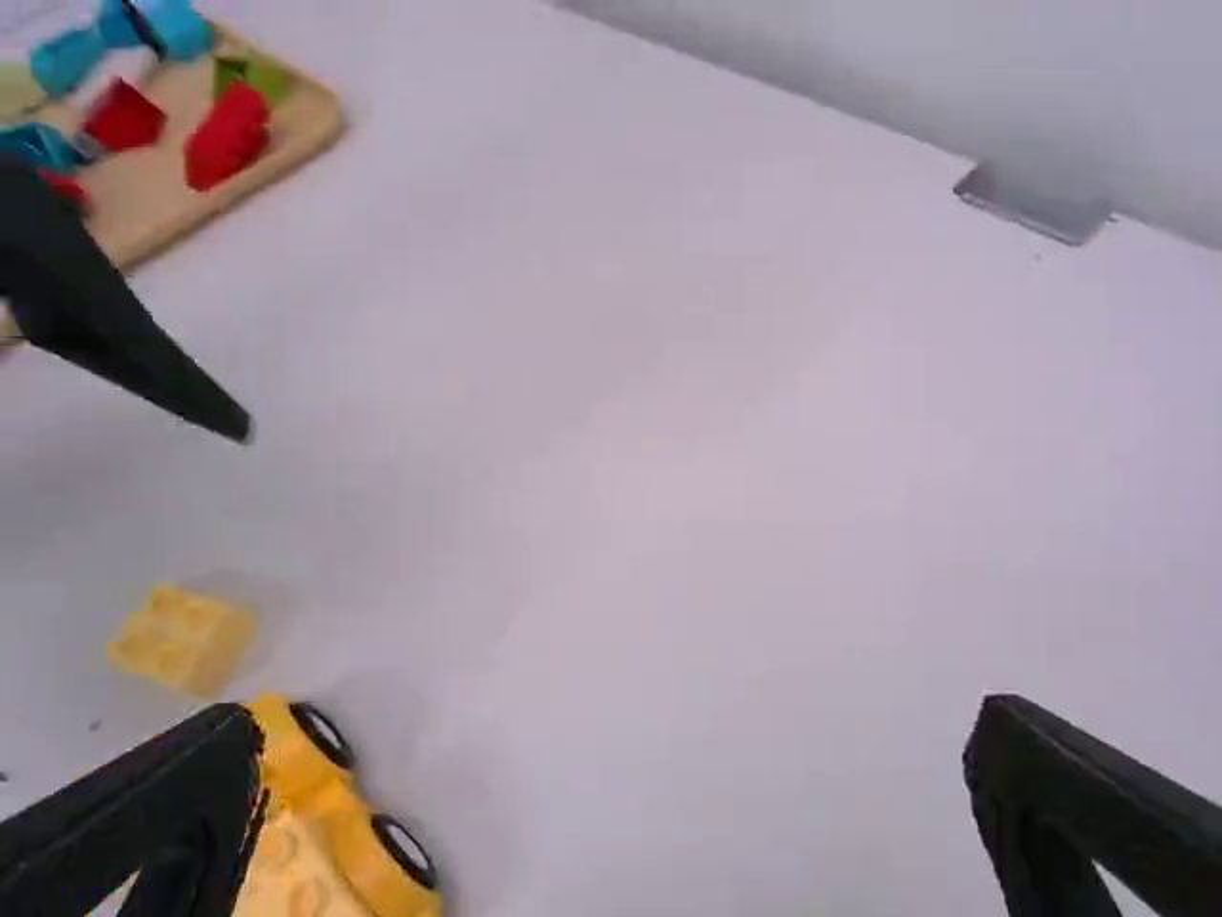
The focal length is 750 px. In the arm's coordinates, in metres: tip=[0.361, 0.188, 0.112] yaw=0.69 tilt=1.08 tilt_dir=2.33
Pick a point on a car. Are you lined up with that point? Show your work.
Car: at (329, 851)
Spot straight below the gripper: (688, 887)
Error right in the image ~ -0.095 m
Error up in the image ~ 0.006 m
Image right, in the arm's axes = (cos(yaw), sin(yaw)) = (cos(0.69), sin(0.69)) = (0.771, 0.637)
Image up, in the arm's axes = (-sin(yaw), cos(yaw)) = (-0.637, 0.771)
Move = error right * image right + error up * image up = -0.095 * (0.771, 0.637) + 0.006 * (-0.637, 0.771) = (-0.077, -0.056) m
Goal = tip + move = (0.361, 0.188) + (-0.077, -0.056) = (0.284, 0.132) m
Length of the move = sqrt((-0.077)**2 + (-0.056)**2) = 0.095 m
Lined up (within 0.02 m)? 0.095 >= 0.02, so no
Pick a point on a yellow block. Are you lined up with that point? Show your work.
Yellow block: at (184, 640)
Spot straight below the gripper: (688, 887)
Error right in the image ~ -0.170 m
Error up in the image ~ 0.075 m
Image right, in the arm's axes = (cos(yaw), sin(yaw)) = (cos(0.69), sin(0.69)) = (0.771, 0.637)
Image up, in the arm's axes = (-sin(yaw), cos(yaw)) = (-0.637, 0.771)
Move = error right * image right + error up * image up = -0.170 * (0.771, 0.637) + 0.075 * (-0.637, 0.771) = (-0.179, -0.050) m
Goal = tip + move = (0.361, 0.188) + (-0.179, -0.050) = (0.182, 0.138) m
Length of the move = sqrt((-0.179)**2 + (-0.050)**2) = 0.186 m
Lined up (within 0.02 m)? 0.186 >= 0.02, so no
